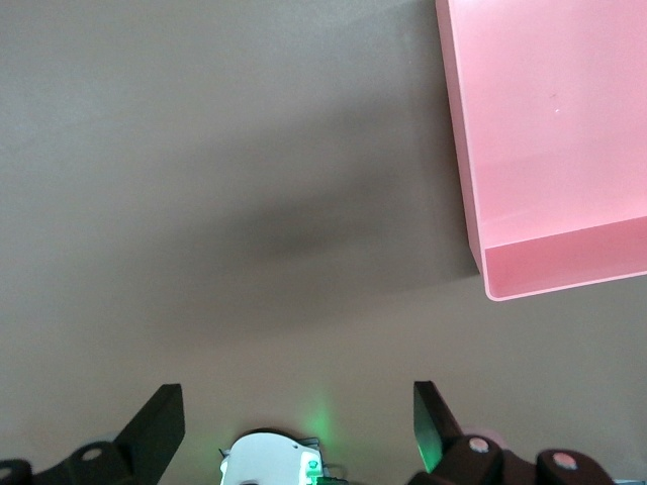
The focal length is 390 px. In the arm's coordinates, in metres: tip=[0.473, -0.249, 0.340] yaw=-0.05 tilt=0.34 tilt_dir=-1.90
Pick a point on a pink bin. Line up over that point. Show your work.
Pink bin: at (547, 75)
Spot straight below the gripper: (340, 172)
Gap right in the image: about 0.217 m
Gap up in the image: about 0.108 m
Image right, in the arm's axes = (cos(yaw), sin(yaw)) = (cos(-0.05), sin(-0.05)) = (0.999, -0.050)
Image up, in the arm's axes = (-sin(yaw), cos(yaw)) = (0.050, 0.999)
Move = gap right * image right + gap up * image up = 0.217 * (0.999, -0.050) + 0.108 * (0.050, 0.999) = (0.222, 0.097) m
Target = tip + move = (0.473, -0.249) + (0.222, 0.097) = (0.695, -0.152) m
Length of the move = sqrt(0.222^2 + 0.097^2) = 0.242 m
Already lined up (within 0.02 m)? 0.242 >= 0.02, so no
